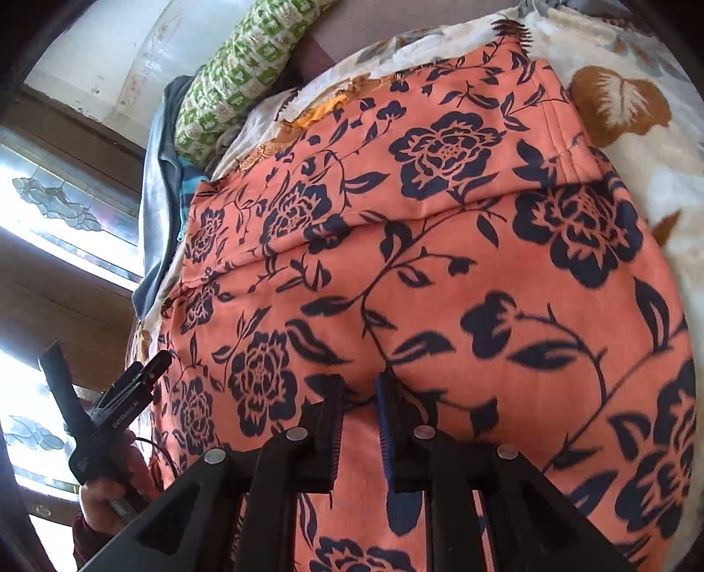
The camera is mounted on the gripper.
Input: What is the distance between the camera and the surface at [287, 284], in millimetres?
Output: Approximately 187 millimetres
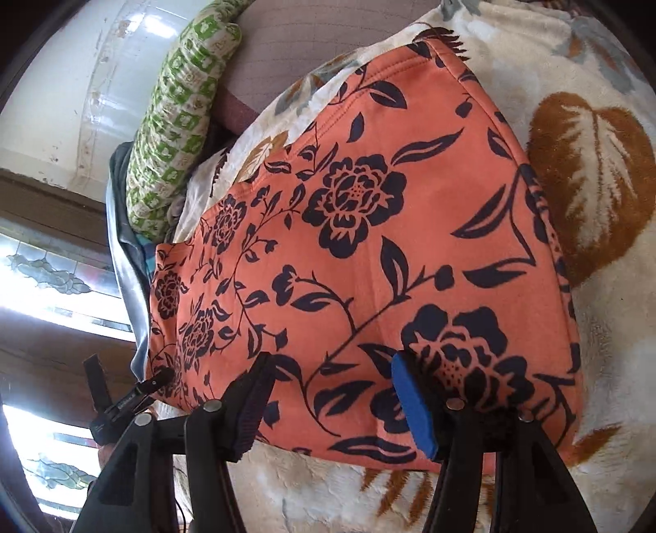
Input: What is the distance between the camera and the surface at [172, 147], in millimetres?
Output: Approximately 334 millimetres
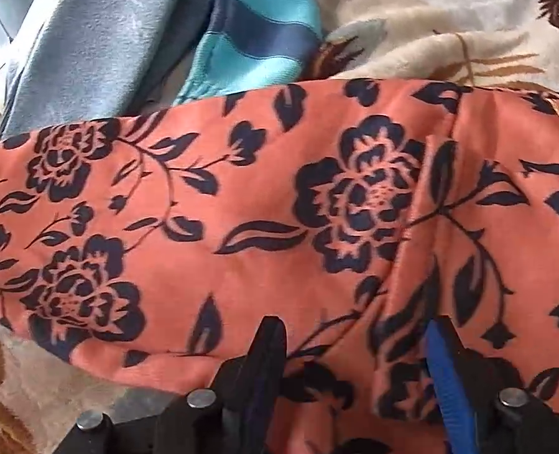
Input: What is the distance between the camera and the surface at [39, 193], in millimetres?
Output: Approximately 211 millimetres
